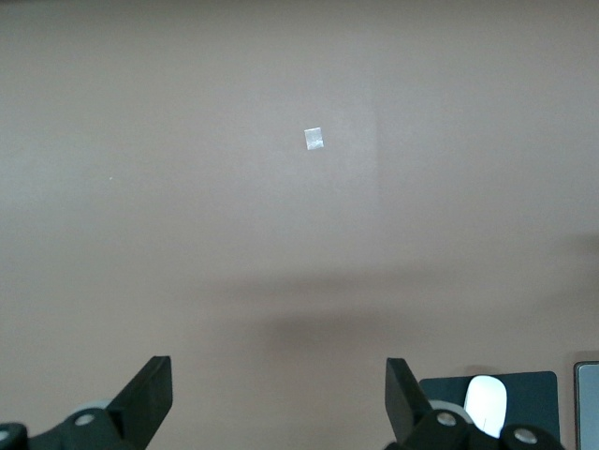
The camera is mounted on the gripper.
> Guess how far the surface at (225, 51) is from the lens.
approximately 53.4 centimeters
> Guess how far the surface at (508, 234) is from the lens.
approximately 52.9 centimeters
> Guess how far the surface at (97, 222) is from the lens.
approximately 57.4 centimeters
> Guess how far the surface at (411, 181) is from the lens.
approximately 53.3 centimeters
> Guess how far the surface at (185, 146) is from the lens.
approximately 55.2 centimeters
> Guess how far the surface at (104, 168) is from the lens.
approximately 56.5 centimeters
